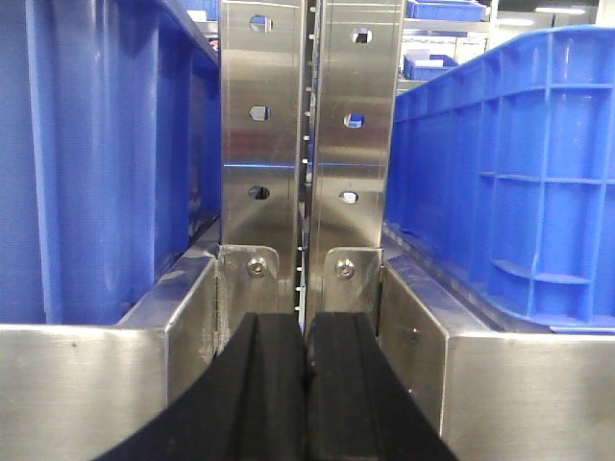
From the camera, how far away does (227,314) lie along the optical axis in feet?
1.055

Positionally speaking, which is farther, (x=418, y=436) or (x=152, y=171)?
(x=152, y=171)

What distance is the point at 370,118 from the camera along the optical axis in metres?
0.306

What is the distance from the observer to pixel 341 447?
68 millimetres

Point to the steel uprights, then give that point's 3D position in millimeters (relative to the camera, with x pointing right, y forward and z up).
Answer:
[332, 144], at (23, 307, 43)

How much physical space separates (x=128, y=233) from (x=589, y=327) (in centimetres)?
24.4

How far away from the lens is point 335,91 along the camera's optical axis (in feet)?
0.961

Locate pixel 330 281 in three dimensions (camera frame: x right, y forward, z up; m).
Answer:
(0.023, 0.326, -0.049)

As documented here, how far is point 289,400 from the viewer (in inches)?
3.30

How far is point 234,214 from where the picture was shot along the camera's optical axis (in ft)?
1.040

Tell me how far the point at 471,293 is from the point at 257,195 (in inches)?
6.22

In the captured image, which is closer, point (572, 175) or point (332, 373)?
point (332, 373)

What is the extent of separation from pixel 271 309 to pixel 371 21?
19.6 cm

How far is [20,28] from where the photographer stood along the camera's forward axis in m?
0.193

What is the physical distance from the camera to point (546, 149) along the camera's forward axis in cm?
25.0

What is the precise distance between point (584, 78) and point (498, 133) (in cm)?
5.1

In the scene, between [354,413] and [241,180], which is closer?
[354,413]

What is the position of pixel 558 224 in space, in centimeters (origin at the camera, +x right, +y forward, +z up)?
(13.9, 25.5, -0.7)
